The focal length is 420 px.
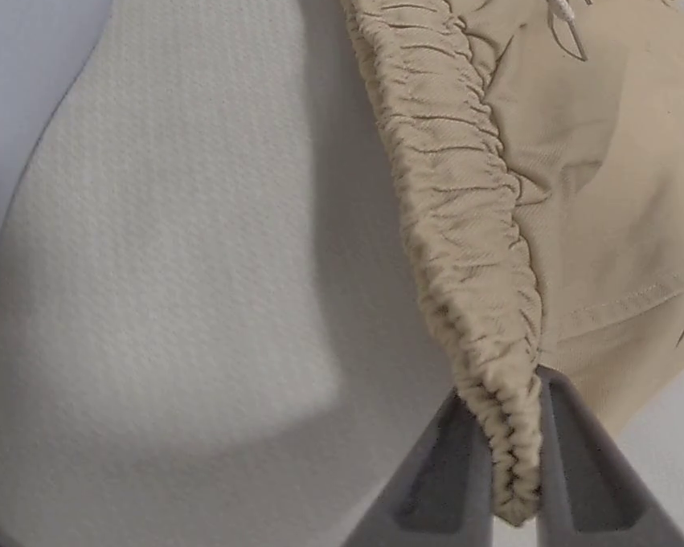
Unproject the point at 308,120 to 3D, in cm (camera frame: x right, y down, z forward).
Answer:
(-1.0, -3.8, 10.4)

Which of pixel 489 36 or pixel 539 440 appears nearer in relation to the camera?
pixel 539 440

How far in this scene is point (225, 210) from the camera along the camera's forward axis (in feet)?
0.30

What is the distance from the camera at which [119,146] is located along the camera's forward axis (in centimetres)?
8.7

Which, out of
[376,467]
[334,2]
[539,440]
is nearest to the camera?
[539,440]

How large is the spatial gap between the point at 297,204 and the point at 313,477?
0.06 meters

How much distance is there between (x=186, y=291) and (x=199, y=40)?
61 mm

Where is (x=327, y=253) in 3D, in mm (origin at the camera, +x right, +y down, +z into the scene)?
(-3, -4, 99)

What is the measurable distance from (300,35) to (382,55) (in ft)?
0.12

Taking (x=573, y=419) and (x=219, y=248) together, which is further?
(x=219, y=248)

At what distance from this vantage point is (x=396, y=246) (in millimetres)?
106

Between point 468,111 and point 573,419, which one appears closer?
point 573,419

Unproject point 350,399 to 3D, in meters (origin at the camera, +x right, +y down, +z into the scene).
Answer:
(0.001, 0.027, 0.092)

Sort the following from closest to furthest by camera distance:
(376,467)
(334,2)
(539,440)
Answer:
(539,440), (376,467), (334,2)

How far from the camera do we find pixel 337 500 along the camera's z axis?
0.09 metres

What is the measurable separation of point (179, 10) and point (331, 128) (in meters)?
0.05

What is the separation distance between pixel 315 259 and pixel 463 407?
4.4 centimetres

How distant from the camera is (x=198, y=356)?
0.08 m

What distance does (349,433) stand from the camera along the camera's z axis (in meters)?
0.09

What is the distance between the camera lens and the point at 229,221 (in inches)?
3.64

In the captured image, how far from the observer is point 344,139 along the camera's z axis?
10.7cm

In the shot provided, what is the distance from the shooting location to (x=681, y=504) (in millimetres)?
118

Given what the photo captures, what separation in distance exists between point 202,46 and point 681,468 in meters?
0.21
